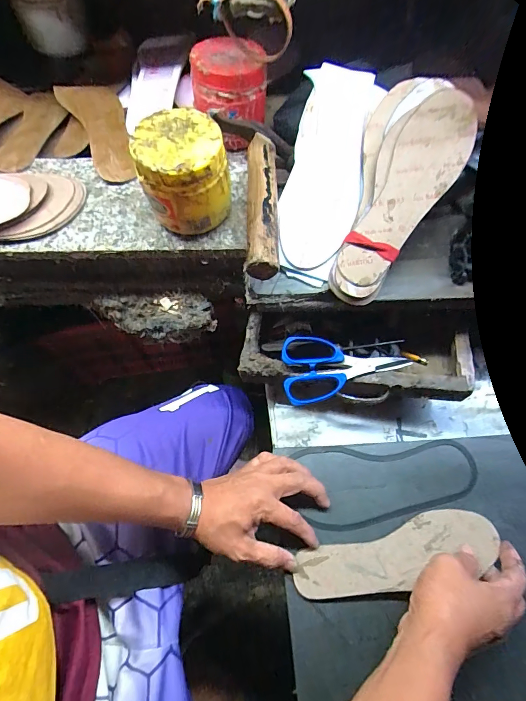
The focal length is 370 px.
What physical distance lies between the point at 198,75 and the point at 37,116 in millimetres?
274

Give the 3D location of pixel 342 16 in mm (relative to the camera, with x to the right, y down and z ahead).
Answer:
(98, -411, 452)

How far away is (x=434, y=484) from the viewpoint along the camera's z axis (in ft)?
1.53

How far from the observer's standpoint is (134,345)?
865mm

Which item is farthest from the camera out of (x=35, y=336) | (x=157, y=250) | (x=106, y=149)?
(x=35, y=336)

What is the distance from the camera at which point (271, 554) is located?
410mm

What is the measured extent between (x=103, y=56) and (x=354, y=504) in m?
0.81

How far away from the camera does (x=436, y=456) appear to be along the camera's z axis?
47.8 centimetres

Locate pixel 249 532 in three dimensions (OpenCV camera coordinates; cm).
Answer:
(-1.5, 20.1, 40.5)

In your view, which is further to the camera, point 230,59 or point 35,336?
point 35,336

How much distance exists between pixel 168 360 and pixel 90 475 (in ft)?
2.22

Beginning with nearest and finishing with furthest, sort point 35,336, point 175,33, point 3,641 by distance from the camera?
point 3,641 → point 175,33 → point 35,336

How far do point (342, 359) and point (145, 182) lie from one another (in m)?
0.30

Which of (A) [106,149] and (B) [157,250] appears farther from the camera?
(A) [106,149]

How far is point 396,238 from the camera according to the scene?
1.333ft

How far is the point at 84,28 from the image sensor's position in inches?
23.48

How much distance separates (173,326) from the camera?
499mm

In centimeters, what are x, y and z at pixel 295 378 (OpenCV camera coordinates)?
(4.1, 3.5, 46.3)

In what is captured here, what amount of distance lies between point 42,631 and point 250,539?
20.3 cm

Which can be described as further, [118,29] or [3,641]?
[118,29]

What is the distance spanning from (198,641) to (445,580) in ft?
2.06

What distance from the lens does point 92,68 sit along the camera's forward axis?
642 mm

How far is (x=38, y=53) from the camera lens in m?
0.61
